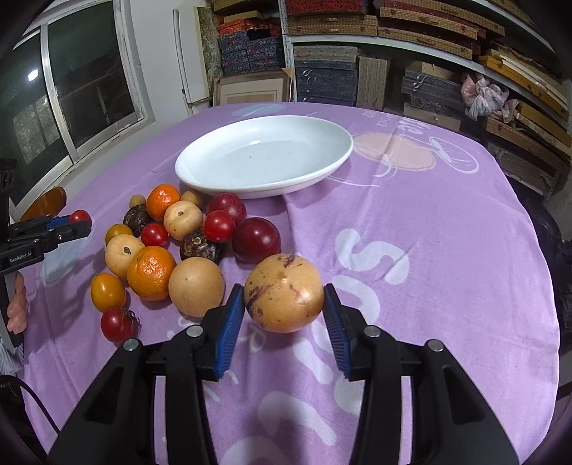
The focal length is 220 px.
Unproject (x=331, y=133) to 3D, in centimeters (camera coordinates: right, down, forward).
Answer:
(7.8, -16.2, 31.9)

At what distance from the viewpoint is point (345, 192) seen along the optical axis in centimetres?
25.0

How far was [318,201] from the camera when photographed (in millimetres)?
243

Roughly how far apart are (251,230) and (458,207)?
0.259 meters

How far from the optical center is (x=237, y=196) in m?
0.211

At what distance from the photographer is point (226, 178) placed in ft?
0.922

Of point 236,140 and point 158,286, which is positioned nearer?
point 158,286

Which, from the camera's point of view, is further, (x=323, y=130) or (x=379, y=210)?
(x=323, y=130)

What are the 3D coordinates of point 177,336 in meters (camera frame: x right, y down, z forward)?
(-0.040, 0.039, 0.070)

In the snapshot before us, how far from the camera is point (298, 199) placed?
0.801 feet

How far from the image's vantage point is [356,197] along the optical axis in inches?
9.54

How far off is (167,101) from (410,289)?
1.647 m

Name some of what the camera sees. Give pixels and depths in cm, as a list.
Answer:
- yellow tomato (107,291): 14.2 cm
- empty white plate (264,157): 31.4 cm
- tan speckled passion fruit (284,292): 10.4 cm

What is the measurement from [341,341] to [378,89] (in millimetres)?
1364

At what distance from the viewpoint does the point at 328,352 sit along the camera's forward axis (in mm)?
128

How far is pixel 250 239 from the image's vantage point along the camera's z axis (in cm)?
17.0

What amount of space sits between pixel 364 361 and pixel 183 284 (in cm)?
12.4

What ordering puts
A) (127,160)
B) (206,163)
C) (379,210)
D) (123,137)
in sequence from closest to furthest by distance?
(379,210) → (206,163) → (127,160) → (123,137)
